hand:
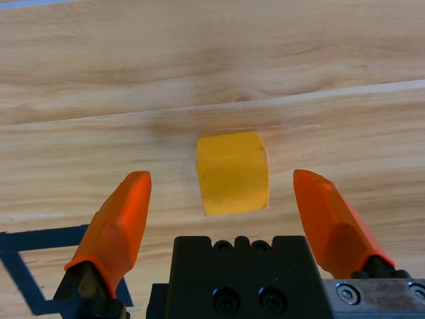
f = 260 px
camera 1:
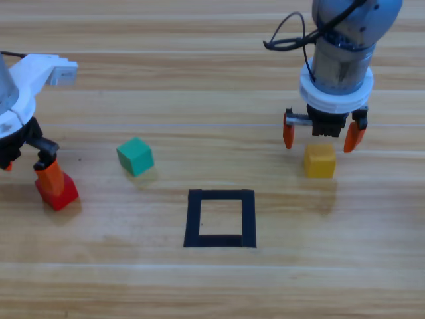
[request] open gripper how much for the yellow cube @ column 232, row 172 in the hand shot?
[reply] 3.9 cm or so.
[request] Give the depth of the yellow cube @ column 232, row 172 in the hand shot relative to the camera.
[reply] It's 14.6 cm away.
